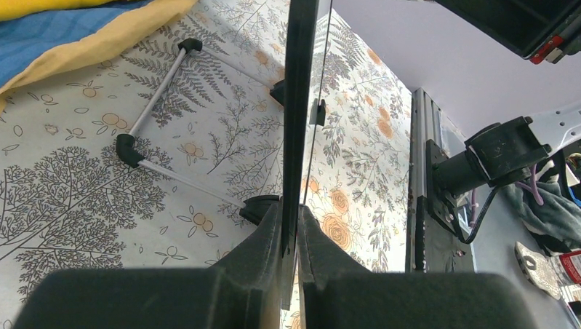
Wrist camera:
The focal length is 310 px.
Input: Okay, the point at 70,20 versus the point at 433,161: which one's closer to the camera?
Output: Pretty sure it's the point at 70,20.
Input: Need the camera-distance difference: the point at 313,148 minus the point at 458,309.
Output: My estimate is 33.1 cm.
Input: What is the depth value of the point at 115,81?
Output: Roughly 24.4 cm from the viewpoint.
Input: Compute the depth of the point at 527,135 in camera coordinates.
Output: I'd say 42.7 cm.
Input: How much is the distance from the point at 425,164 to the point at 433,161?
Output: About 2.5 cm apart.
